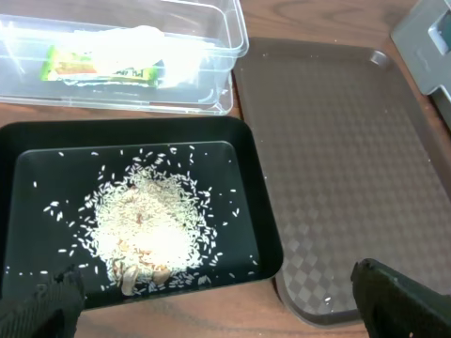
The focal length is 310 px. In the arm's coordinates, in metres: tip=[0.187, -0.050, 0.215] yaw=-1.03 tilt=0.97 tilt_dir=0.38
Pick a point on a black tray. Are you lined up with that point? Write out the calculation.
Black tray: pixel (20, 236)
Where the gripper would land if it went straight down: (161, 314)
Error right in the picture ≈ -0.140 m
Error up in the picture ≈ 0.066 m
Picture right, in the arm's axes = (cos(yaw), sin(yaw)) = (cos(-1.03), sin(-1.03)) = (0.515, -0.857)
Picture up, in the arm's axes = (-sin(yaw), cos(yaw)) = (0.857, 0.515)
Move = error right · picture right + error up · picture up = -0.140 · (0.515, -0.857) + 0.066 · (0.857, 0.515) = (-0.016, 0.154) m
Target = tip + move = (0.187, -0.050) + (-0.016, 0.154) = (0.171, 0.104) m
Length of the move = √((-0.016)² + 0.154²) = 0.155 m
Lined up (within 0.02 m)? 0.155 ≥ 0.02, so no
